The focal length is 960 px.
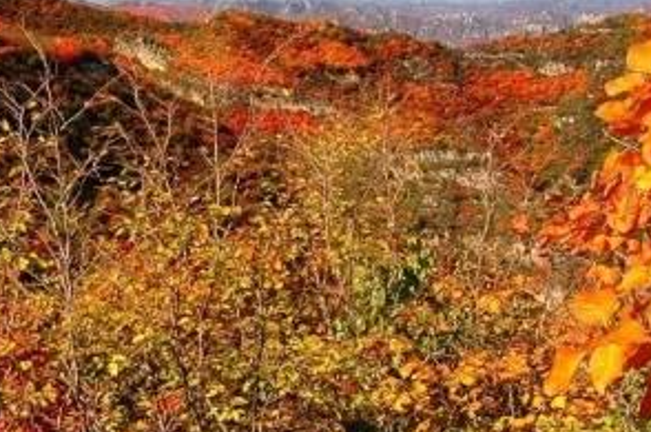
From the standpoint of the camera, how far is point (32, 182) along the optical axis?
745 cm

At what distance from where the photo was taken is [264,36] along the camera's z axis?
60708 millimetres

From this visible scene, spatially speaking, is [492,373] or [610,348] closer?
[610,348]

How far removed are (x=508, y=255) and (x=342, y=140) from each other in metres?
4.06

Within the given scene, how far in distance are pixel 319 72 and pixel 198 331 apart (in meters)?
45.1

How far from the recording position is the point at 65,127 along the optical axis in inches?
335

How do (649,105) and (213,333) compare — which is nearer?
(649,105)

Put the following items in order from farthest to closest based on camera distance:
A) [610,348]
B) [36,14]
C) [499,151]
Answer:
[36,14] → [499,151] → [610,348]

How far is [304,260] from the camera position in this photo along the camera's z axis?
1207 cm

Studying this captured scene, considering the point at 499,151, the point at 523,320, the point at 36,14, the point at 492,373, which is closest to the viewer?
the point at 492,373

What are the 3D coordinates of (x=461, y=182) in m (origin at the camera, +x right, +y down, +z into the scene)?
(3.57, -0.95, 26.64)

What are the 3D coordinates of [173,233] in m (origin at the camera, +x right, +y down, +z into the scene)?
(-1.31, 0.15, 8.28)

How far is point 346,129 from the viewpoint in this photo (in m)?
15.6

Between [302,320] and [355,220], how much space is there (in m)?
1.96

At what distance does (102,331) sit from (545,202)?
1448 centimetres

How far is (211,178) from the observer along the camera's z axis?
904 centimetres

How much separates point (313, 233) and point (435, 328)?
5.86ft

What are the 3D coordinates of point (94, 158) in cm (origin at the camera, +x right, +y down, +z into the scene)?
(-197, -48, 805)

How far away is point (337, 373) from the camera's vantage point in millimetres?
8693

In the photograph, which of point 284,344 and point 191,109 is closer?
point 284,344

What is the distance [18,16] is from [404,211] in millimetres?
46970

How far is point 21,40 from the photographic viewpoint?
3546cm

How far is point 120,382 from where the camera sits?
8.66 metres
